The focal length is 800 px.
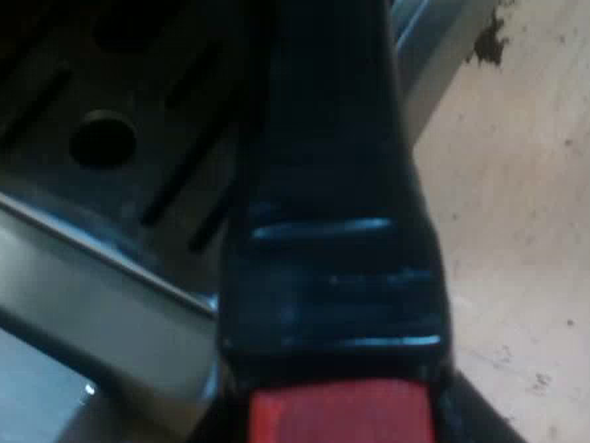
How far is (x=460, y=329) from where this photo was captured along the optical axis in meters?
0.271

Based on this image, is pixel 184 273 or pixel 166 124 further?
pixel 166 124

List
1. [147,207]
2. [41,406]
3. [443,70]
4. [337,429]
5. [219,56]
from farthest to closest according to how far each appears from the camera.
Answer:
[443,70]
[219,56]
[147,207]
[41,406]
[337,429]

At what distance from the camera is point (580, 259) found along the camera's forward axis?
0.286 meters

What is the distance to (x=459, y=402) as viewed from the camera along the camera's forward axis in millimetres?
101

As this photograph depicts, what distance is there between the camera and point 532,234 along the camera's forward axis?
0.290m

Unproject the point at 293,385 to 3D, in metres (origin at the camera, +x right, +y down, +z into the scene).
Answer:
(0.000, 0.018, 0.087)

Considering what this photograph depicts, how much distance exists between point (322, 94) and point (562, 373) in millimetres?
191

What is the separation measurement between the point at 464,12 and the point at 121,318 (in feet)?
0.505

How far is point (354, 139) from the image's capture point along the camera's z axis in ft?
0.338

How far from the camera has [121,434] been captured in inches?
9.47

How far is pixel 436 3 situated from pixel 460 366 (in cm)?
12.0

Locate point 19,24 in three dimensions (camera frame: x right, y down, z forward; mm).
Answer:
(-84, -60, 249)

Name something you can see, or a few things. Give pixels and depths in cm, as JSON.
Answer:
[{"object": "dark handle", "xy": [325, 175], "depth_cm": 10.0}]

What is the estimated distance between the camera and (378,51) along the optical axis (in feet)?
0.366

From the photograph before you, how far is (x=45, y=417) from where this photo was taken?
20.0 centimetres

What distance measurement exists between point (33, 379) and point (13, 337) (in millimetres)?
13

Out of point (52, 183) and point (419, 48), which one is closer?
point (52, 183)
